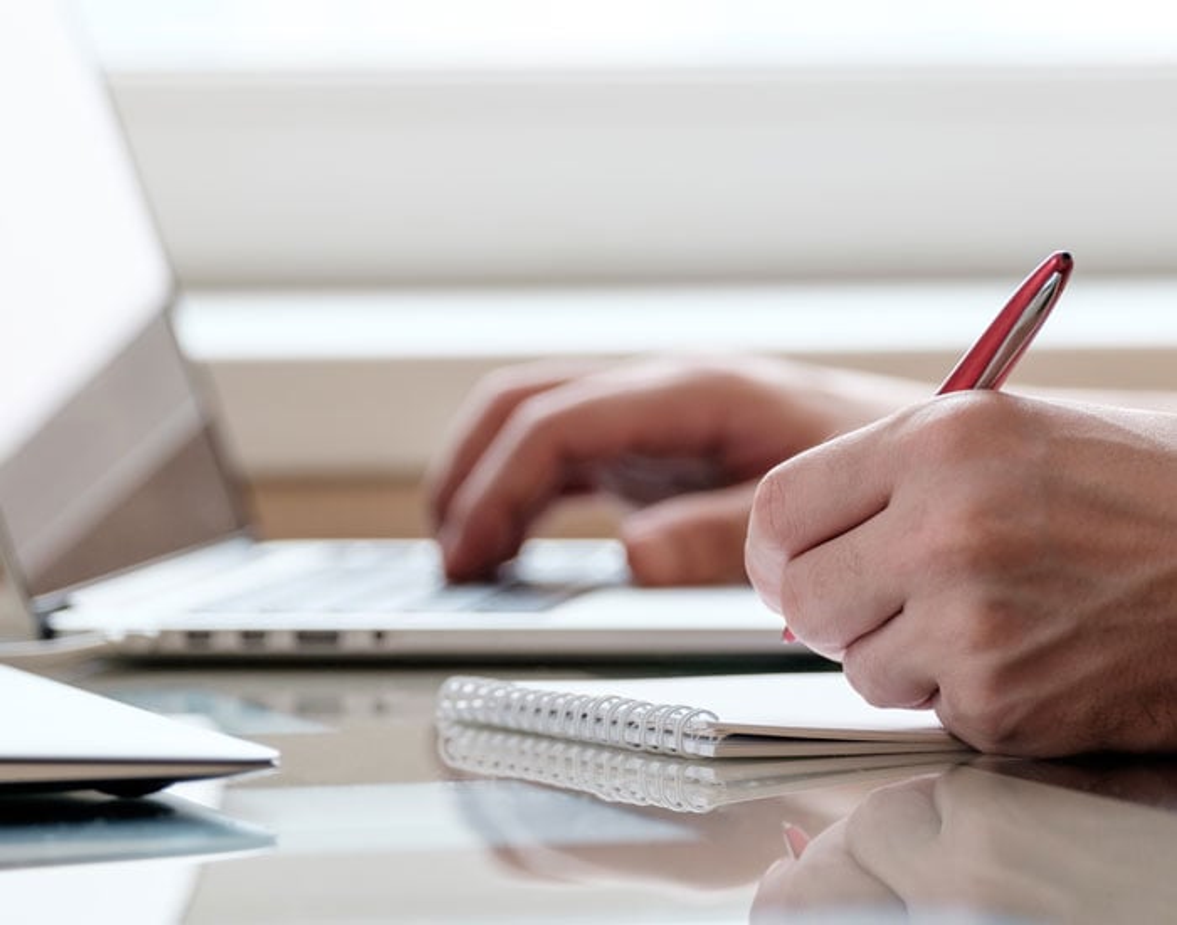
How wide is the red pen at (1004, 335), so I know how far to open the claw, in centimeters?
1.0 centimeters.
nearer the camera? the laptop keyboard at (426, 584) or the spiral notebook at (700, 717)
The spiral notebook.
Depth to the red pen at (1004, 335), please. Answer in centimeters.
65.6 centimeters.
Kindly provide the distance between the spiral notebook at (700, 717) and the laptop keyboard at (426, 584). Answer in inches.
10.5 inches.
